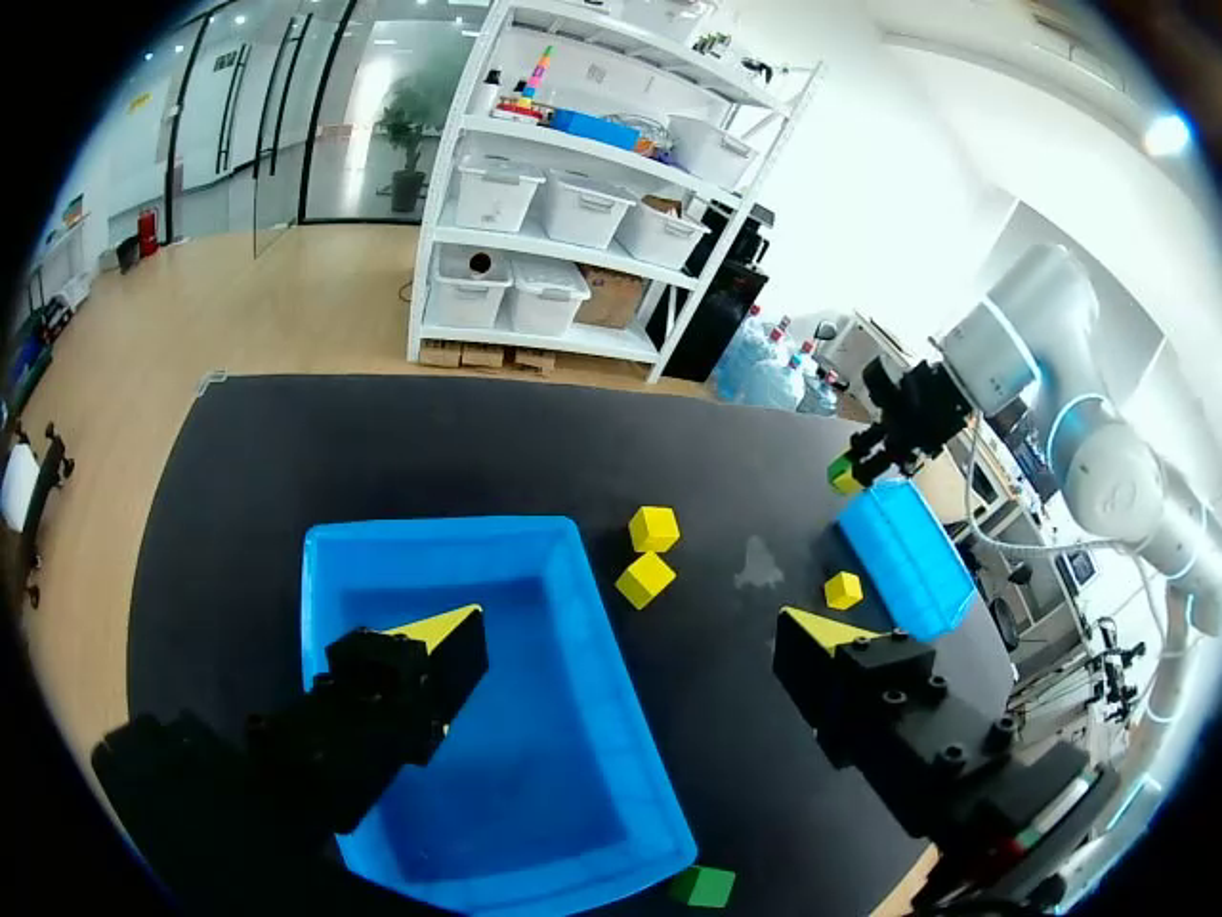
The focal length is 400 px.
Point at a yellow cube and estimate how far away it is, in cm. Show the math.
Location: (646, 574)
Endpoints: (626, 597), (664, 560)
Size in pixels = √((664 - 626)² + (597 - 560)²) = 53 px
Actual size ≈ 4.2 cm
Distance from the camera = focal length · actual size / size in pixels = 400 · 4.2 / 53 = 31.7 cm
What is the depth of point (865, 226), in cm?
213.1
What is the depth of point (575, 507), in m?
0.35
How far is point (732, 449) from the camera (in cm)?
50.8
